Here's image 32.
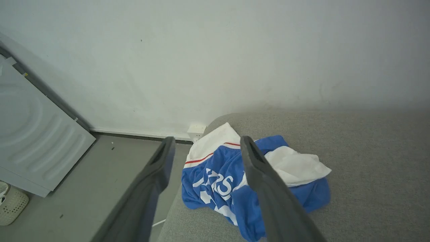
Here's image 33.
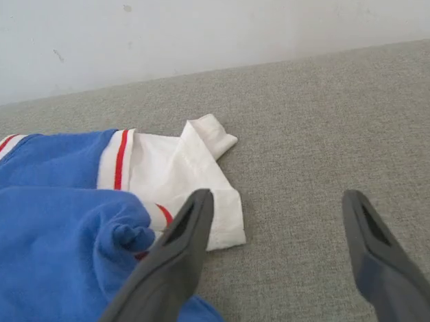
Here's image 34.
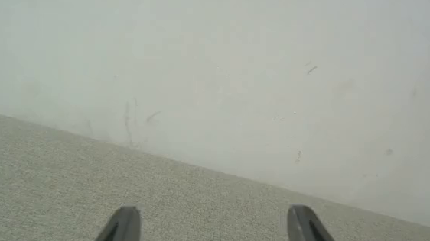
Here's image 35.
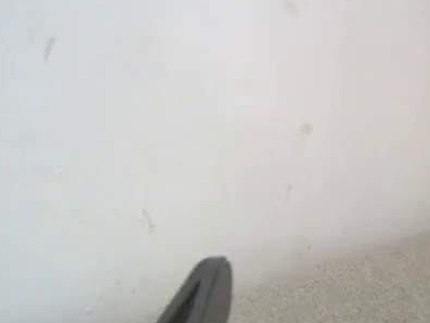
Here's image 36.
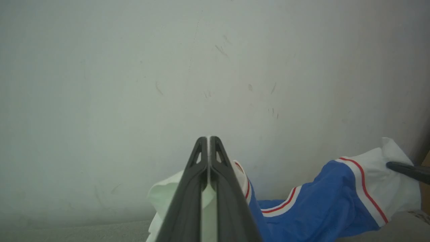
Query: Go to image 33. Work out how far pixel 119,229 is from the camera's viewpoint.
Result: 174 mm
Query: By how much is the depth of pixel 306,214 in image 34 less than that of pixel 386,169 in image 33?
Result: 121 mm
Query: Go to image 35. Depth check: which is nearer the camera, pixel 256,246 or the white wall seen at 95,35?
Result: The white wall seen at 95,35
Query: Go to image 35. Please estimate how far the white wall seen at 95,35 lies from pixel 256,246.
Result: 187 mm
